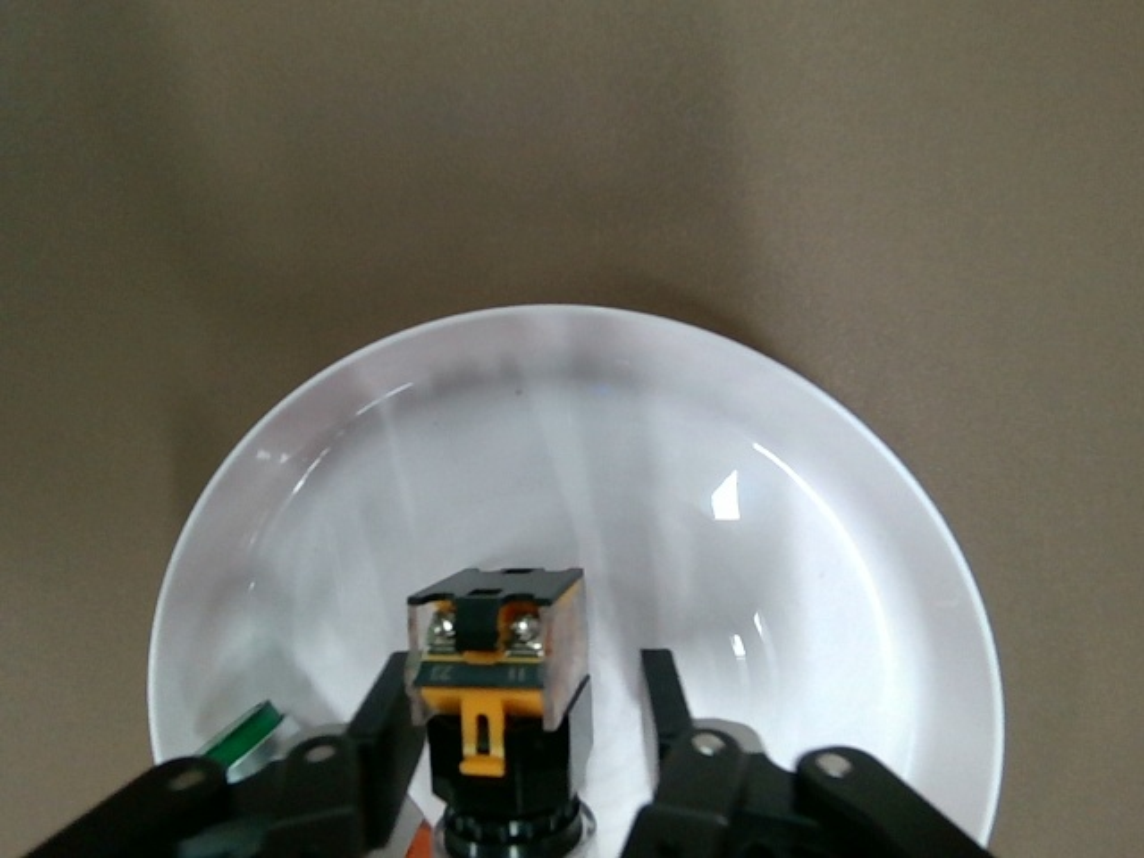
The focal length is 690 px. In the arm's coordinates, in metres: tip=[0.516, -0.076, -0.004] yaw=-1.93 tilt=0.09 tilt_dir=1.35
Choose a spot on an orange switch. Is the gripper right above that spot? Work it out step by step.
Orange switch: pixel (499, 671)
Going straight down, the gripper lands at: (530, 683)
Offset right in the image ≈ -0.001 m
Offset up in the image ≈ 0.020 m
Image right, in the arm's axes = (cos(yaw), sin(yaw)) = (cos(-1.93), sin(-1.93)) = (-0.352, -0.936)
Image up, in the arm's axes = (-sin(yaw), cos(yaw)) = (0.936, -0.352)
Move = offset right × image right + offset up × image up = -0.001 × (-0.352, -0.936) + 0.020 × (0.936, -0.352) = (0.019, -0.006) m
Goal = tip + move = (0.516, -0.076) + (0.019, -0.006) = (0.535, -0.082) m
Distance to move = √(0.019² + (-0.006)²) = 0.01992 m
Lined up (within 0.02 m)? 0.01992 < 0.02, so yes
